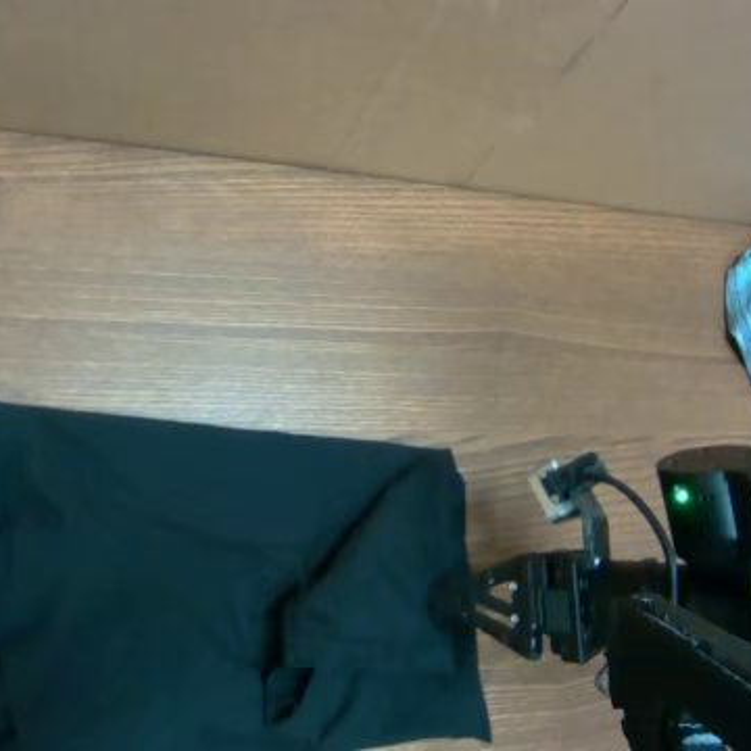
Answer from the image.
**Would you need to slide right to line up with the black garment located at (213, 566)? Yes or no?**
No

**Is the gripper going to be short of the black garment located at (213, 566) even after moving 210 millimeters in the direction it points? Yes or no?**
Yes

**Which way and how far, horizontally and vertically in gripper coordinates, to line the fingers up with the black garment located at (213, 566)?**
61 millimeters left and 270 millimeters down

